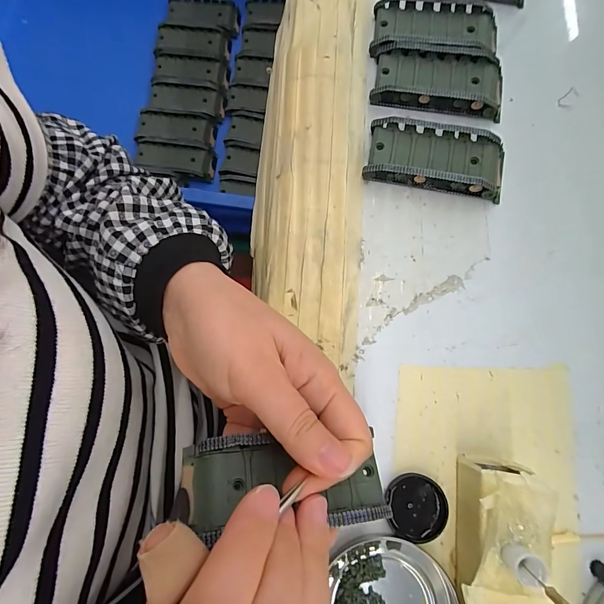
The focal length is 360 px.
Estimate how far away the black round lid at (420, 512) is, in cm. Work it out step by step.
Edge pixels: (416, 473), (416, 544)
Physical span ≈ 4.2 cm
Apparent span = 544 - 473 = 71 px
Distance from the camera = focal length · physical span / apparent span = 360 · 4.2 / 71 = 21.3 cm
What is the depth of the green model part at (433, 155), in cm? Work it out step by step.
Edge pixels: (370, 146), (503, 171)
Physical span ≈ 9.5 cm
Apparent span = √((503 - 370)² + (171 - 146)²) = 135 px
Distance from the camera = focal length · physical span / apparent span = 360 · 9.5 / 135 = 25.3 cm
